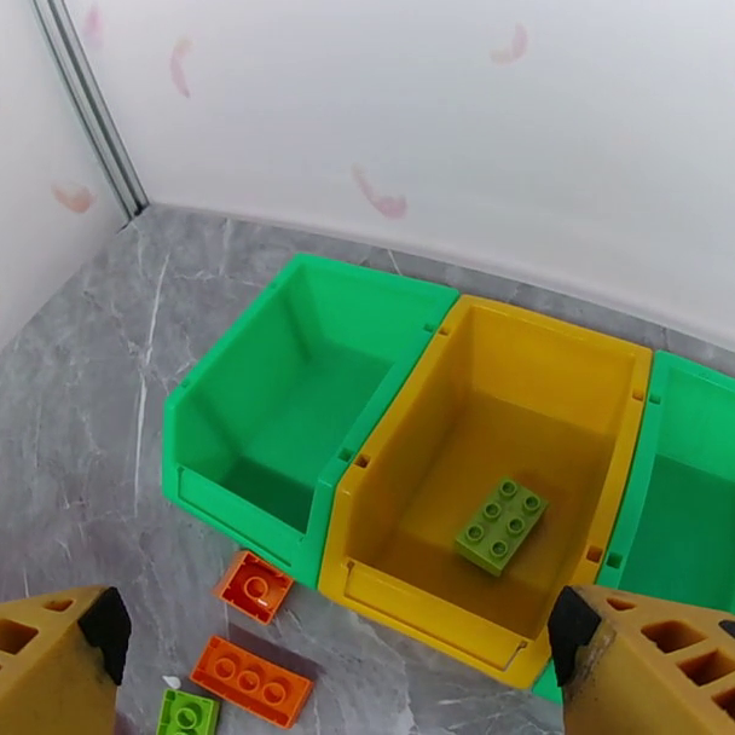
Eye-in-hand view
Q: For alignment with the yellow bin at <551, 327>, what lateral step should the arm take in cm? Digits only. Positive means left.
A: -11.9
Q: How far ahead along the tool axis is the yellow bin at <551, 327> from the TCP in cm? Digits only.
A: 18.7
